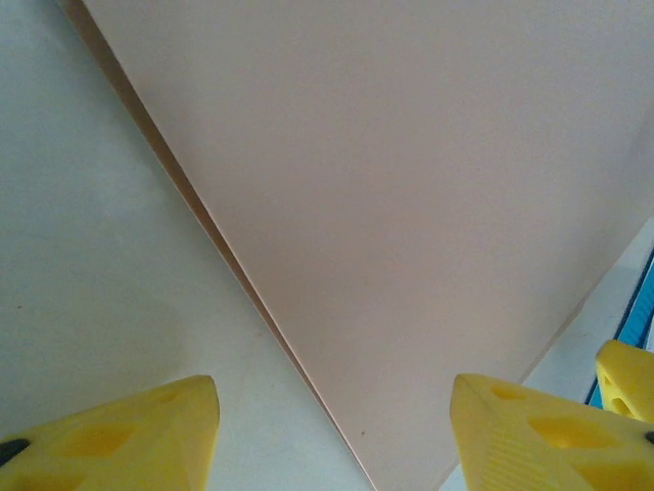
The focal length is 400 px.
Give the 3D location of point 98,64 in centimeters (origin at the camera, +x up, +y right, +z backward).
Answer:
(3.4, -4.3, -7.5)

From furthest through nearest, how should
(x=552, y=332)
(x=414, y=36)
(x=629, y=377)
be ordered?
(x=552, y=332), (x=629, y=377), (x=414, y=36)

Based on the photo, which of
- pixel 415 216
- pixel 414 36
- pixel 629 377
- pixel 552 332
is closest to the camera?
pixel 414 36

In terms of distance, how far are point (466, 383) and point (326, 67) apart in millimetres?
82

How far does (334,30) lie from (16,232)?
0.084 meters

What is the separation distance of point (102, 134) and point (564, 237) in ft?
0.701

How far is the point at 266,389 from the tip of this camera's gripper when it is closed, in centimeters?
3.2

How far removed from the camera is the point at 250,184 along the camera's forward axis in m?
0.099

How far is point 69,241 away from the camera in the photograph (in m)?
0.079

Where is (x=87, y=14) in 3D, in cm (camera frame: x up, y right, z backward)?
(4.2, -4.4, -7.2)

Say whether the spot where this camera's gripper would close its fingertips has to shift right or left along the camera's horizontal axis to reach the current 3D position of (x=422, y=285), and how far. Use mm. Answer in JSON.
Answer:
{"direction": "right", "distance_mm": 34}

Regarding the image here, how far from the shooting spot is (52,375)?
0.274ft

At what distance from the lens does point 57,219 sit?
7.7 centimetres

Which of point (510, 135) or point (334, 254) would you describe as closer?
point (334, 254)

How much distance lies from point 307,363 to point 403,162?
70 millimetres

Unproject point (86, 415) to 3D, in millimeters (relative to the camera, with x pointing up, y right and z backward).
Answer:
(-31, -44, -72)

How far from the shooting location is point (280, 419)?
12.4 centimetres

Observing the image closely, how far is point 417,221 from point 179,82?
8.7 cm

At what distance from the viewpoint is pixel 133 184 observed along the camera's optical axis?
0.084m

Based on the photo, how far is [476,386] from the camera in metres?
0.081

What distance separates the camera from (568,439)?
7.1 centimetres

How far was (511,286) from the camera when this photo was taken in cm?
18.8

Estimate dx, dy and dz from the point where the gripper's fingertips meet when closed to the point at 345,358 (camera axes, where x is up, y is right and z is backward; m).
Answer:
(-0.003, 0.005, -0.041)

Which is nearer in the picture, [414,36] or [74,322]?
[74,322]

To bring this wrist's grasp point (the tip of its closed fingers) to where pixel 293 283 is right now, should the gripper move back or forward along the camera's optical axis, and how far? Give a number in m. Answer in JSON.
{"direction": "forward", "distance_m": 0.021}

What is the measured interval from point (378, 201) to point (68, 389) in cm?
9.3

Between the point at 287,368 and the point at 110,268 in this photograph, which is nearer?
the point at 110,268
